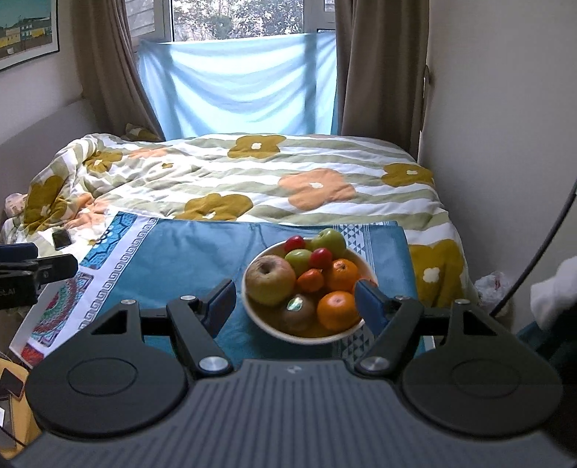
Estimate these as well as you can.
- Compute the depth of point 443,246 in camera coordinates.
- 69.7 cm
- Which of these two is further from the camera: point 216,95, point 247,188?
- point 216,95
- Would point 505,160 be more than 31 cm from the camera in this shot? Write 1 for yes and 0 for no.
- 1
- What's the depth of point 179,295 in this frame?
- 41.6 cm
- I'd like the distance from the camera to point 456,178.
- 102.6 cm
